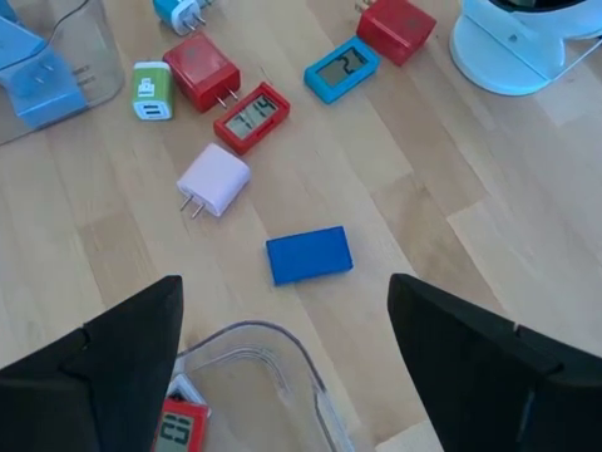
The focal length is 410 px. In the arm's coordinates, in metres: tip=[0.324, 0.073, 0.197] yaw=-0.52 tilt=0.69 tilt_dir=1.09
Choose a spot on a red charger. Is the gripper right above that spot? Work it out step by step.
Red charger: pixel (201, 67)
Spot straight below the gripper: (274, 337)
Offset right in the image ≈ -0.063 m
Offset up in the image ≈ 0.227 m
Image right, in the arm's axes = (cos(yaw), sin(yaw)) = (cos(-0.52), sin(-0.52)) = (0.868, -0.497)
Image up, in the arm's axes = (-sin(yaw), cos(yaw)) = (0.497, 0.868)
Move = offset right × image right + offset up × image up = -0.063 × (0.868, -0.497) + 0.227 × (0.497, 0.868) = (0.058, 0.228) m
Target = tip + move = (0.324, 0.073) + (0.058, 0.228) = (0.382, 0.301) m
Distance to move = √(0.058² + 0.228²) = 0.235 m
Lined up (within 0.02 m)? 0.235 ≥ 0.02, so no
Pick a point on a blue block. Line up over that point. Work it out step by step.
Blue block: pixel (309, 255)
Spot straight below the gripper: (274, 337)
Offset right in the image ≈ 0.027 m
Offset up in the image ≈ 0.060 m
Image right, in the arm's axes = (cos(yaw), sin(yaw)) = (cos(-0.52), sin(-0.52)) = (0.868, -0.497)
Image up, in the arm's axes = (-sin(yaw), cos(yaw)) = (0.497, 0.868)
Move = offset right × image right + offset up × image up = 0.027 × (0.868, -0.497) + 0.060 × (0.497, 0.868) = (0.053, 0.039) m
Target = tip + move = (0.324, 0.073) + (0.053, 0.039) = (0.377, 0.112) m
Distance to move = √(0.053² + 0.039²) = 0.066 m
Lined up to begin with (within 0.02 m)? 0.066 ≥ 0.02, so no
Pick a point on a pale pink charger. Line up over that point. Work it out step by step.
Pale pink charger: pixel (215, 180)
Spot straight below the gripper: (274, 337)
Offset right in the image ≈ -0.047 m
Offset up in the image ≈ 0.118 m
Image right, in the arm's axes = (cos(yaw), sin(yaw)) = (cos(-0.52), sin(-0.52)) = (0.868, -0.497)
Image up, in the arm's axes = (-sin(yaw), cos(yaw)) = (0.497, 0.868)
Move = offset right × image right + offset up × image up = -0.047 × (0.868, -0.497) + 0.118 × (0.497, 0.868) = (0.018, 0.126) m
Target = tip + move = (0.324, 0.073) + (0.018, 0.126) = (0.342, 0.199) m
Distance to move = √(0.018² + 0.126²) = 0.127 m
Lined up to begin with (within 0.02 m)? 0.127 ≥ 0.02, so no
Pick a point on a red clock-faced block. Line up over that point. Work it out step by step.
Red clock-faced block: pixel (252, 118)
Spot straight below the gripper: (274, 337)
Offset right in the image ≈ -0.018 m
Offset up in the image ≈ 0.184 m
Image right, in the arm's axes = (cos(yaw), sin(yaw)) = (cos(-0.52), sin(-0.52)) = (0.868, -0.497)
Image up, in the arm's axes = (-sin(yaw), cos(yaw)) = (0.497, 0.868)
Move = offset right × image right + offset up × image up = -0.018 × (0.868, -0.497) + 0.184 × (0.497, 0.868) = (0.076, 0.169) m
Target = tip + move = (0.324, 0.073) + (0.076, 0.169) = (0.400, 0.242) m
Distance to move = √(0.076² + 0.169²) = 0.185 m
Lined up to begin with (within 0.02 m)? 0.185 ≥ 0.02, so no
